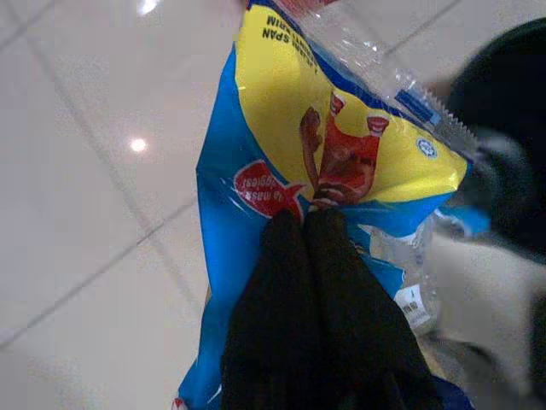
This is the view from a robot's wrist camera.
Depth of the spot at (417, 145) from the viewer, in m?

0.117 metres

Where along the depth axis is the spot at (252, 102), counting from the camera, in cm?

9.5 centimetres

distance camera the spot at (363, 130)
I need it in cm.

11.6 centimetres

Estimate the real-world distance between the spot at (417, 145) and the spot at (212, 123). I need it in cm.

6.9 centimetres

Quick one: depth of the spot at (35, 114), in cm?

82.2 centimetres

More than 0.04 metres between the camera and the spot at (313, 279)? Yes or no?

Yes

